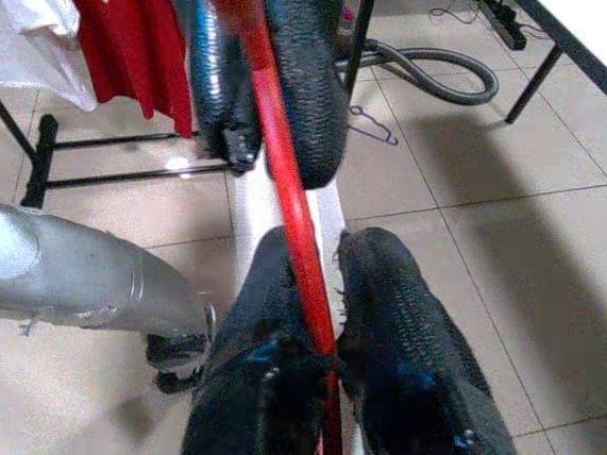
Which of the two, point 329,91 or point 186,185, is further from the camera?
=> point 186,185
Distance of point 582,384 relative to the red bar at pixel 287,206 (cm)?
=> 108.5
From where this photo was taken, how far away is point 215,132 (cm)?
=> 6.7
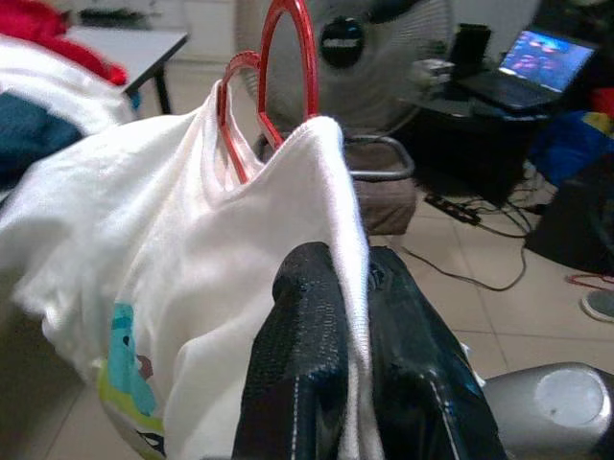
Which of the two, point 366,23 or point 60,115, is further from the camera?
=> point 366,23
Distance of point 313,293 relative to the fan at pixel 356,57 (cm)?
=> 87.7
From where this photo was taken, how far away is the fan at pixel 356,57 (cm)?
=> 84.7
